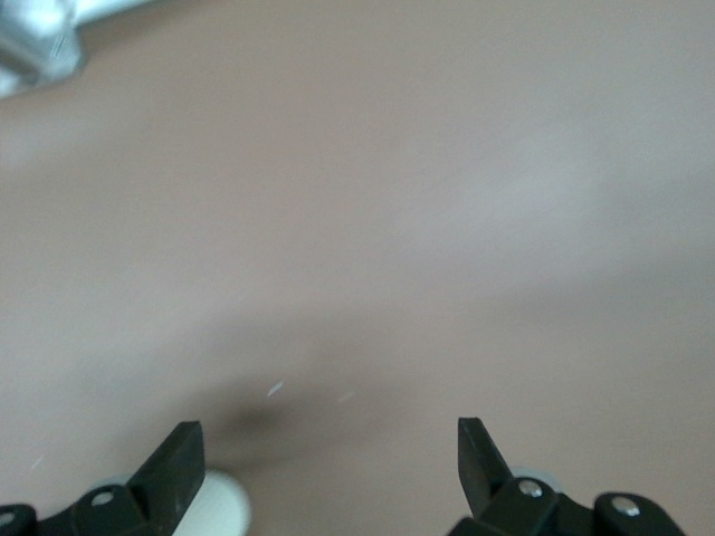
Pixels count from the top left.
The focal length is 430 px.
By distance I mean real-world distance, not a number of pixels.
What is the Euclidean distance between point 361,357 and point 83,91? 34.7 cm
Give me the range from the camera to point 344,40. 37.1 cm
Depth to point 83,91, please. 38.7 cm
